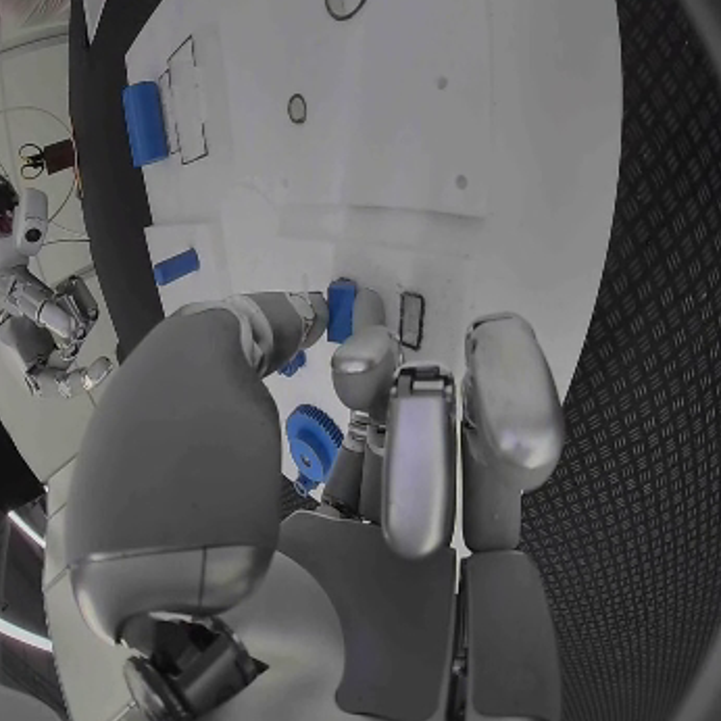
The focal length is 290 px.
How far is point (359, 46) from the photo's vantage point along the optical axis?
91 mm

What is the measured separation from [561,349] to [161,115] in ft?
0.992

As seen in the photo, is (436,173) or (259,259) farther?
(259,259)

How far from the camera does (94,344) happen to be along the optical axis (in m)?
1.196

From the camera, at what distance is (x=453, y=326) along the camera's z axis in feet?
0.404

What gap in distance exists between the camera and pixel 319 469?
209 millimetres

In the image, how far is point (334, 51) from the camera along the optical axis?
3.76 inches

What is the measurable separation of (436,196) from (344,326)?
0.211 feet

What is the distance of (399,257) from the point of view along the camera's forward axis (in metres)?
0.124

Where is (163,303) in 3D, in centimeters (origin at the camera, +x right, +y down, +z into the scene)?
(-22.3, -5.4, 27.1)

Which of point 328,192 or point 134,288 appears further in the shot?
point 134,288

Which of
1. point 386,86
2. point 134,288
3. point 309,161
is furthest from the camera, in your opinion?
point 134,288

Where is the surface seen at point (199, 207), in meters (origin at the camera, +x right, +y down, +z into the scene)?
(-0.127, -0.101, 0.192)

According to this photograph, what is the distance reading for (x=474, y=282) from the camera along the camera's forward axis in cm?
11.3

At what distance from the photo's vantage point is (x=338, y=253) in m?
0.139

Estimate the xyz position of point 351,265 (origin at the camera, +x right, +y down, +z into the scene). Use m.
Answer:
(-0.004, -0.037, 0.138)

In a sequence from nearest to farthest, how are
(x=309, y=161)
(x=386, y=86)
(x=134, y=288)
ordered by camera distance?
(x=386, y=86) → (x=309, y=161) → (x=134, y=288)

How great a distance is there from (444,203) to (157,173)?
0.906ft

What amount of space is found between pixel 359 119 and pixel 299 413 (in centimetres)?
16.4

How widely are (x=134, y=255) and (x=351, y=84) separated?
1.389 ft

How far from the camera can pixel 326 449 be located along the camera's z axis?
0.206m

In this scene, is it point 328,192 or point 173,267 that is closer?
point 328,192

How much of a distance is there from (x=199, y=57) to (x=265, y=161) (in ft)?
0.243
